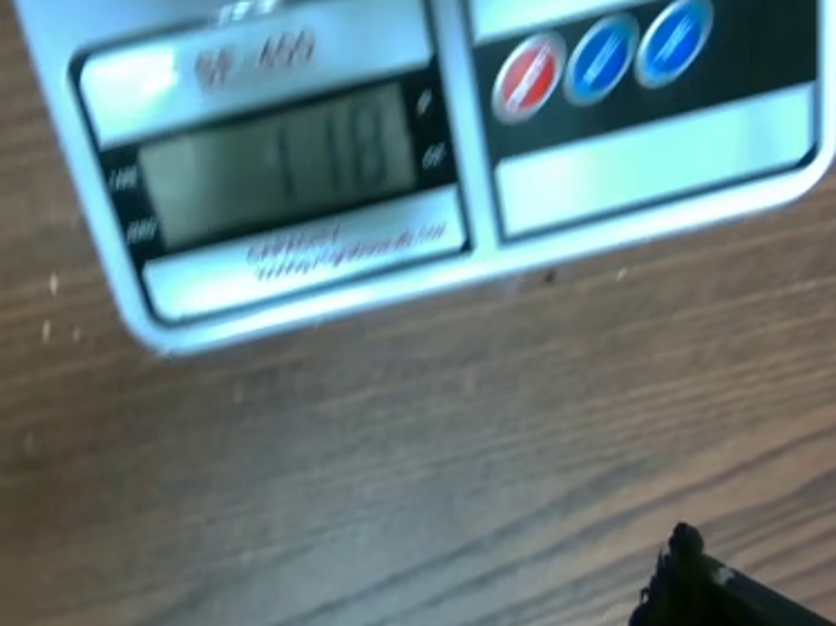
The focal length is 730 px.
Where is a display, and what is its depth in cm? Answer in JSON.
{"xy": [282, 168], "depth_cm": 14.3}
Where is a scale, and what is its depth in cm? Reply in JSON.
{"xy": [387, 112], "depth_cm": 14.1}
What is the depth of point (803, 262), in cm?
16.9
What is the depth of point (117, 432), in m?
0.17
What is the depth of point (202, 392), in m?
0.17
